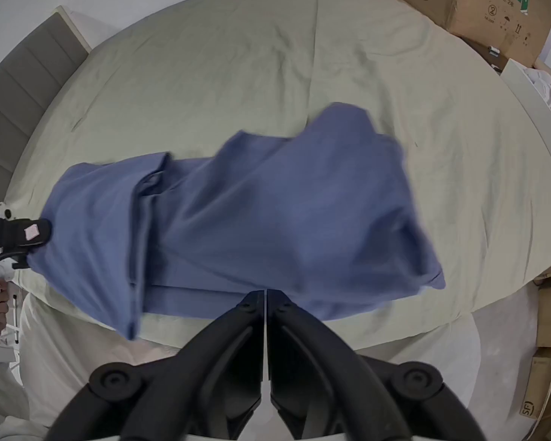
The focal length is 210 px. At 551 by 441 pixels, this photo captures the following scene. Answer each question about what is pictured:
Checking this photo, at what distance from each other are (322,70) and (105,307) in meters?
0.410

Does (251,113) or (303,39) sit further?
(303,39)

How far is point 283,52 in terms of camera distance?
0.269 metres

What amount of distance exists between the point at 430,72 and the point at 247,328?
1.378 feet

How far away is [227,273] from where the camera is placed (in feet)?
0.543

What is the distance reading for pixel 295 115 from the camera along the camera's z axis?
0.225 m

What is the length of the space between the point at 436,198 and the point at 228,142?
8.74 inches

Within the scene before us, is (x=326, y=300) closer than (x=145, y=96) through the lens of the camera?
Yes

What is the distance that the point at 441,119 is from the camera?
205 millimetres

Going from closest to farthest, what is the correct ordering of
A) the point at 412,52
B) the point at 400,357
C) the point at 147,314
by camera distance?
1. the point at 400,357
2. the point at 147,314
3. the point at 412,52

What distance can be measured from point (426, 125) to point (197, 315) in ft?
1.056

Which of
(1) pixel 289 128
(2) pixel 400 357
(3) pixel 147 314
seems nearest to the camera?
(2) pixel 400 357

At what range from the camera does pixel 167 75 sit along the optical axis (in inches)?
11.57

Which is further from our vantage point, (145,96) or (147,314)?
(145,96)

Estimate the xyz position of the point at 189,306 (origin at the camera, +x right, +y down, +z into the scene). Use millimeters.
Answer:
(-73, 76, 166)

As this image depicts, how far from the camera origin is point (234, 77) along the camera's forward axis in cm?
26.2

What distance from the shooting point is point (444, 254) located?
0.533 ft

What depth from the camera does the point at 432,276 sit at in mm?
149

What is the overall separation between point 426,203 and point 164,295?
0.263 metres

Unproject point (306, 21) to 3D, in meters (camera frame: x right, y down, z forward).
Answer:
(0.072, -0.402, 0.307)

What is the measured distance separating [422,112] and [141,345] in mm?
688

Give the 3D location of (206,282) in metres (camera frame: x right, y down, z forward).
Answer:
(-0.056, 0.052, 0.167)

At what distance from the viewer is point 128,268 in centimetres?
18.0
